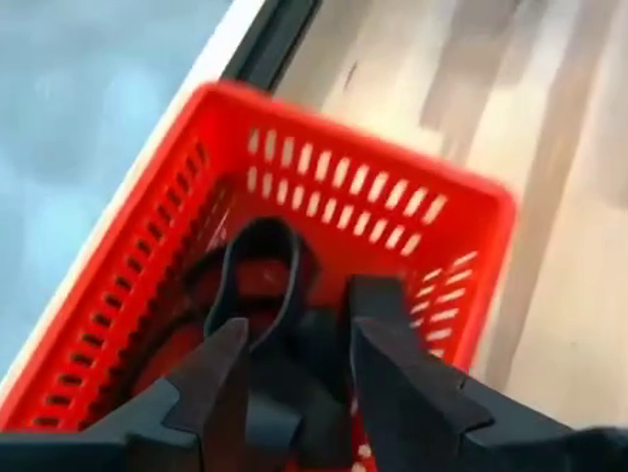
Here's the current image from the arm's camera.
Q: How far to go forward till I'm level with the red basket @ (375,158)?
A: That'd be 5.6 cm.
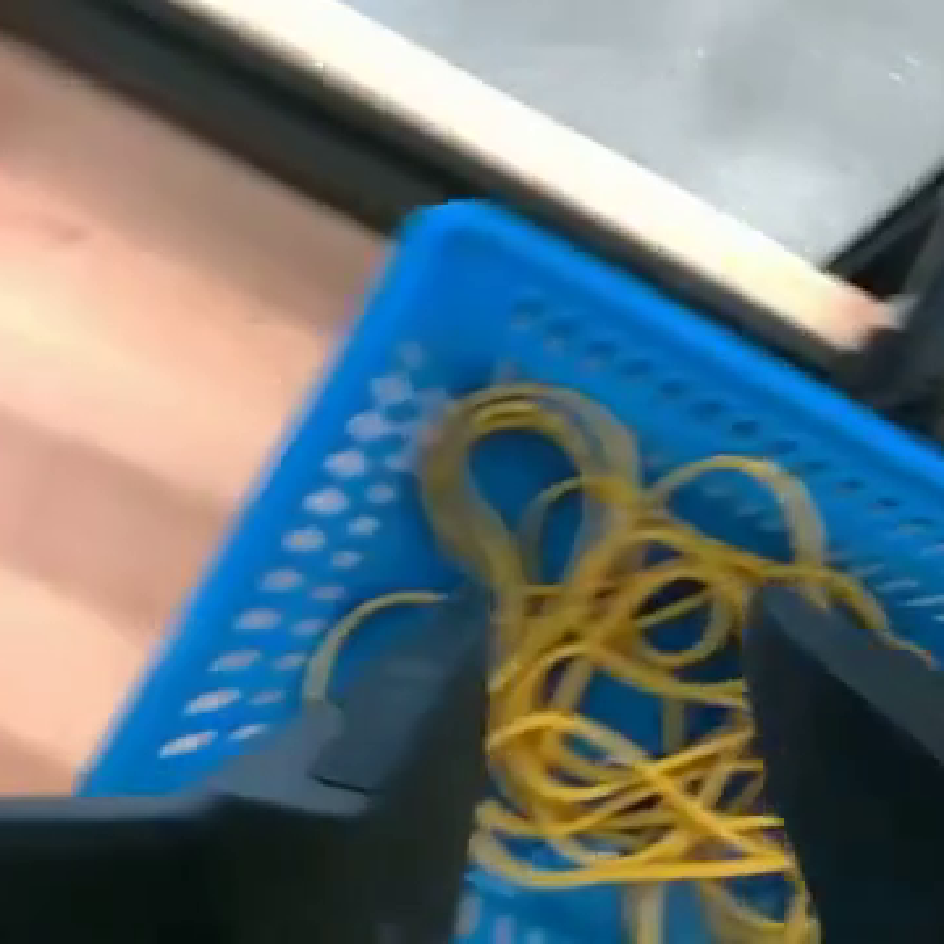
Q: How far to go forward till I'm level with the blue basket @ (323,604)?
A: That'd be 4.6 cm.
